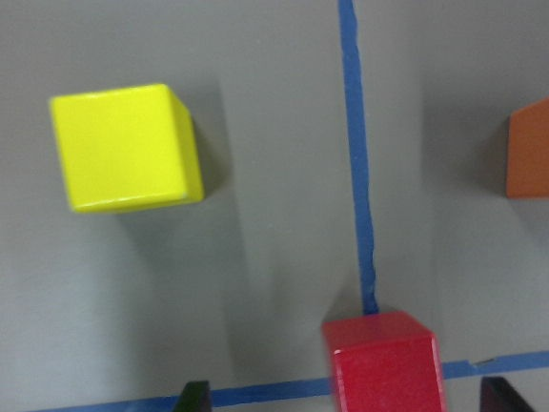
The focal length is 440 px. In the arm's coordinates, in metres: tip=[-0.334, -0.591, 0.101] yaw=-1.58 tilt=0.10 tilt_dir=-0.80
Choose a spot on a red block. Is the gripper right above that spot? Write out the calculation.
Red block: at (384, 355)
Going straight down, the gripper lands at: (327, 349)
Offset right in the image ≈ 0.025 m
Offset up in the image ≈ -0.001 m
Image right, in the arm's axes = (cos(yaw), sin(yaw)) = (cos(-1.58), sin(-1.58)) = (-0.009, -1.000)
Image up, in the arm's axes = (-sin(yaw), cos(yaw)) = (1.000, -0.009)
Move = offset right * image right + offset up * image up = 0.025 * (-0.009, -1.000) + (-0.001) * (1.000, -0.009) = (-0.001, -0.025) m
New position = tip + move = (-0.334, -0.591) + (-0.001, -0.025) = (-0.335, -0.616) m
Length of the move = sqrt((-0.001)^2 + (-0.025)^2) = 0.025 m
Lined up (within 0.02 m)? 0.025 >= 0.02, so no
